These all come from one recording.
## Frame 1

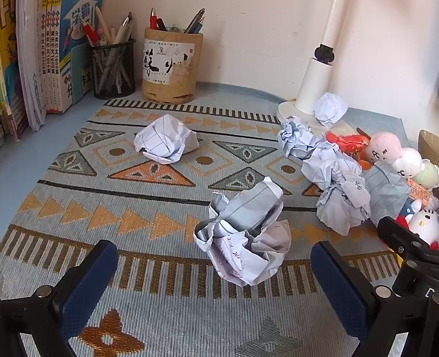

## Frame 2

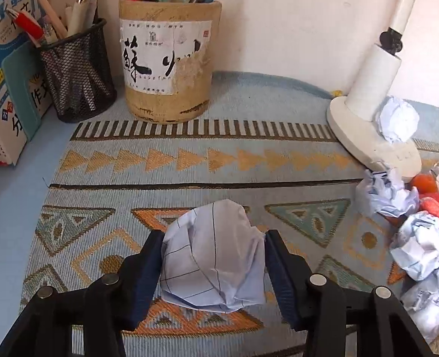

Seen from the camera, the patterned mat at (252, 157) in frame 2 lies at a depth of 8.2 inches.
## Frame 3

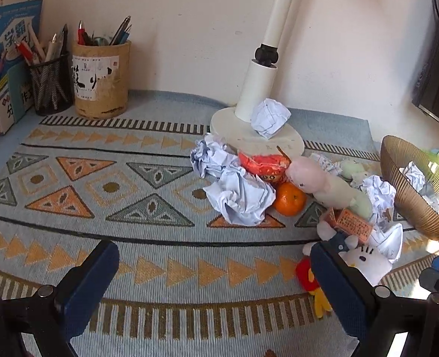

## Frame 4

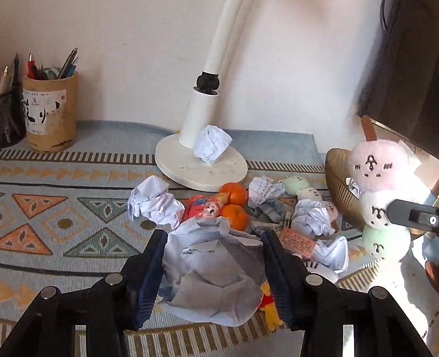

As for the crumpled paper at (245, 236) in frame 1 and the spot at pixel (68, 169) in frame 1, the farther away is the spot at pixel (68, 169) in frame 1.
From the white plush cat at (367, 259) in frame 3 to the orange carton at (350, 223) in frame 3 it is 1.6 inches.
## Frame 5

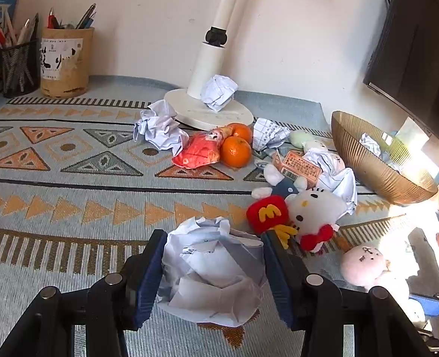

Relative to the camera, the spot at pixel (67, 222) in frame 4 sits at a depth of 8.6 inches.
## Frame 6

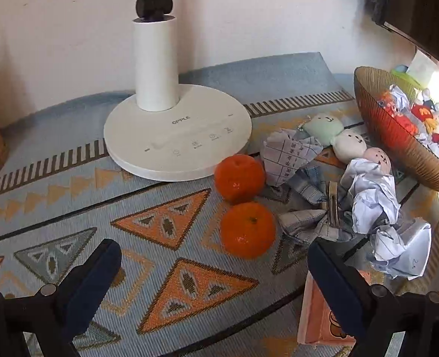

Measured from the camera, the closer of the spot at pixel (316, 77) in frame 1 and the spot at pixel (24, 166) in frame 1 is the spot at pixel (24, 166) in frame 1.
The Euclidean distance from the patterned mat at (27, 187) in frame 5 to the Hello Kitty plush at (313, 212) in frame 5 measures 10.4 inches.
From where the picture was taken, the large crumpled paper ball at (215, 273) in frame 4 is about 4.1 inches away.
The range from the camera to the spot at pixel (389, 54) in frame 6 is 18.5 inches.
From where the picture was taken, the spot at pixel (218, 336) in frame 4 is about 6.8 inches away.
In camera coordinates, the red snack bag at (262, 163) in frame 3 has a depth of 8.6 inches.
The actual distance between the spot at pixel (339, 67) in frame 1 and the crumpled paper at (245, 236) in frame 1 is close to 18.0 inches.
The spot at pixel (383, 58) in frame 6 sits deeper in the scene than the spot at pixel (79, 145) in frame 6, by 10.0 inches.
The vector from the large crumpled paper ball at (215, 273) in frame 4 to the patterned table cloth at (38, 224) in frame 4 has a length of 8.8 inches.
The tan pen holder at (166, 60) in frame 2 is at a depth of 6.8 inches.
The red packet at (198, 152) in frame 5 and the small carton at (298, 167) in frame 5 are 4.1 inches apart.
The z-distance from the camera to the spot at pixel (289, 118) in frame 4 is 20.5 inches.
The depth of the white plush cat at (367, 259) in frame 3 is 6.7 inches.
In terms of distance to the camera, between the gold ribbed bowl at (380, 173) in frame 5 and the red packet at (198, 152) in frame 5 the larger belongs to the gold ribbed bowl.
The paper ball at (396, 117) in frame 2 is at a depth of 8.1 inches.
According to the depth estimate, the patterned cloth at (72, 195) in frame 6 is 7.0 inches from the camera.
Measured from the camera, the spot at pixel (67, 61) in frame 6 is 8.4 inches away.
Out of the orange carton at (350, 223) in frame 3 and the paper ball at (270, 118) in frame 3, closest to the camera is the orange carton.
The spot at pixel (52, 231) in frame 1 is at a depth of 5.9 inches.
